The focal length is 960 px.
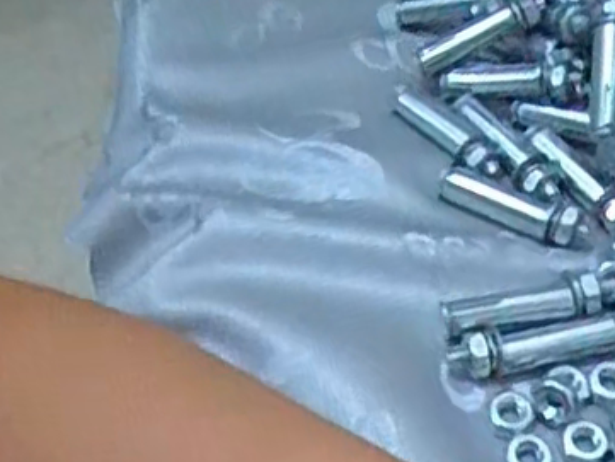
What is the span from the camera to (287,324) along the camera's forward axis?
31.1 centimetres

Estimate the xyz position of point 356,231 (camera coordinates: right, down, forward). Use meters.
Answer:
(0.017, 0.000, 0.330)

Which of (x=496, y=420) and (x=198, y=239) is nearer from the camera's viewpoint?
(x=496, y=420)

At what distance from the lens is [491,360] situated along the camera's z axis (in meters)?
0.29

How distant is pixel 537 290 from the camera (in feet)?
1.01

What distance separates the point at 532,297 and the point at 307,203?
0.09 metres

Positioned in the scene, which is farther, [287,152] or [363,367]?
[287,152]

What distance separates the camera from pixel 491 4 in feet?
1.25

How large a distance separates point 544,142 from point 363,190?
70 millimetres

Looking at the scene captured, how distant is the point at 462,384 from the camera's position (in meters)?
0.30

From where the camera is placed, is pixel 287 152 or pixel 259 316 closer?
pixel 259 316

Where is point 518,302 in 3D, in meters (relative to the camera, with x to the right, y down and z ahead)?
(0.067, 0.023, 0.304)

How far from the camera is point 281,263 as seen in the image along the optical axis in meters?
0.32

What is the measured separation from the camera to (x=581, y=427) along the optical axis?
282 mm

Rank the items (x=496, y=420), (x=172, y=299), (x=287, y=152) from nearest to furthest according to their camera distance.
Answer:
(x=496, y=420), (x=172, y=299), (x=287, y=152)

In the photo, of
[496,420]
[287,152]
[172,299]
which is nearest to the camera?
[496,420]

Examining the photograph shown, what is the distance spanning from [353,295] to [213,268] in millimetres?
48

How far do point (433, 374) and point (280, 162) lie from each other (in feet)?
0.33

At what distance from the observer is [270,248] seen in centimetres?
32.7

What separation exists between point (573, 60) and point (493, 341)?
123 millimetres

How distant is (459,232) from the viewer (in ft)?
1.08

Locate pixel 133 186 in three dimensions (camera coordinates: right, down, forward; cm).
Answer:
(-6.4, -1.6, 35.4)

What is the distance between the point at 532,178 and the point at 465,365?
75 mm
